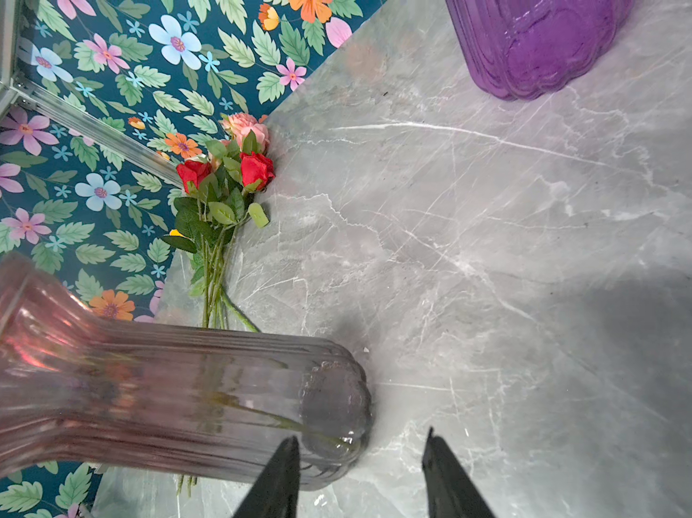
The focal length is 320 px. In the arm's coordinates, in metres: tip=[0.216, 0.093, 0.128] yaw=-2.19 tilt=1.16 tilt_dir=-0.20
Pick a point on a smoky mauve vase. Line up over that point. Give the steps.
Smoky mauve vase: pixel (51, 382)
Spot straight below the gripper: (505, 465)
Offset right in the image ≈ -0.100 m
Offset up in the image ≈ 0.023 m
Image right, in the arm's axes = (cos(yaw), sin(yaw)) = (cos(-2.19), sin(-2.19)) = (-0.580, -0.814)
Image up, in the arm's axes = (-sin(yaw), cos(yaw)) = (0.814, -0.580)
Move = offset right × image right + offset up × image up = -0.100 × (-0.580, -0.814) + 0.023 × (0.814, -0.580) = (0.077, 0.068) m
New position = tip + move = (0.216, 0.093) + (0.077, 0.068) = (0.293, 0.161) m
Length of the move = √(0.077² + 0.068²) = 0.103 m
Already lined up (within 0.02 m)? 0.103 ≥ 0.02, so no
